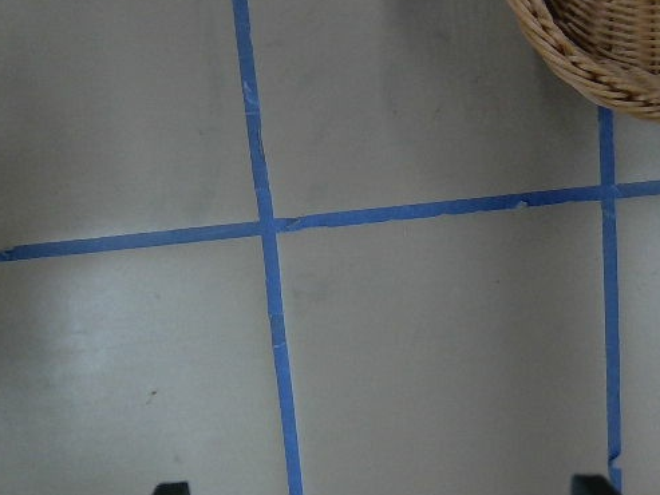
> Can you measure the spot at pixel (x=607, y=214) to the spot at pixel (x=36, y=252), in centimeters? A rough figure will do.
distance from the spot at pixel (x=607, y=214) to the spot at pixel (x=36, y=252) is roughly 39cm
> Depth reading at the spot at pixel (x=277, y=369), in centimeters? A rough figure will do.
The camera is separated from the spot at pixel (x=277, y=369) by 44cm.
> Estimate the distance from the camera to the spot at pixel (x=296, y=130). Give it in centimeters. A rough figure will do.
The spot at pixel (x=296, y=130) sits 42cm from the camera.
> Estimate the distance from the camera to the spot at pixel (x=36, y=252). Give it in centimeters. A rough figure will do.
The spot at pixel (x=36, y=252) lies at roughly 43cm from the camera.
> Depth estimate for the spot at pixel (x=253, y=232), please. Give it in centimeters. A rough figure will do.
The spot at pixel (x=253, y=232) appears at a camera distance of 43cm.
